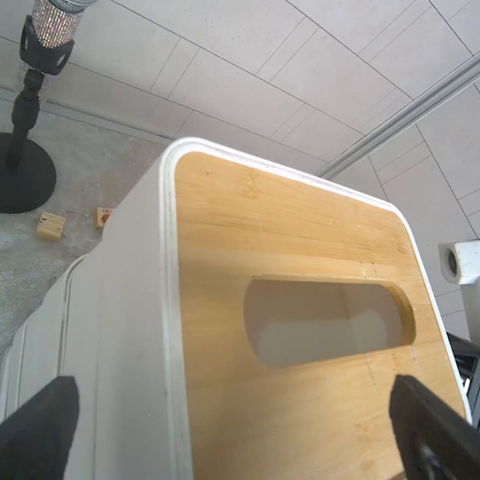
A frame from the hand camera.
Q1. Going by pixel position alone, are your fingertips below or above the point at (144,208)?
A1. below

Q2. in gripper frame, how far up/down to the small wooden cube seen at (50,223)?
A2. down by 0.141 m

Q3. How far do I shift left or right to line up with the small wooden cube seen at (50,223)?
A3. left by 0.249 m

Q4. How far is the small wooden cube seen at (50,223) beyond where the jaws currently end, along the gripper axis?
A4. approx. 0.321 m

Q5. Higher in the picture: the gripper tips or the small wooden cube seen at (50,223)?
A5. the small wooden cube seen at (50,223)

